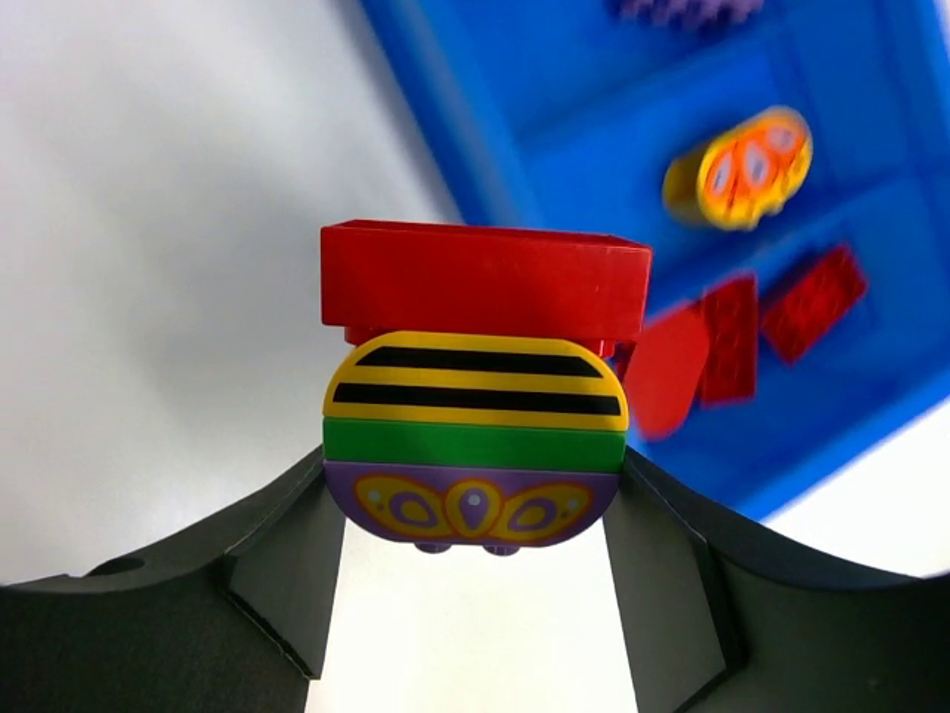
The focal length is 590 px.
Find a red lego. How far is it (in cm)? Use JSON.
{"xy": [803, 315], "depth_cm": 30.2}
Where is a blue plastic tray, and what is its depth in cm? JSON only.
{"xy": [555, 110], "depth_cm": 27.5}
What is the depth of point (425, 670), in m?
0.29
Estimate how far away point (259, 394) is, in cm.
25.9
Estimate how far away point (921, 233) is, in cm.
27.0
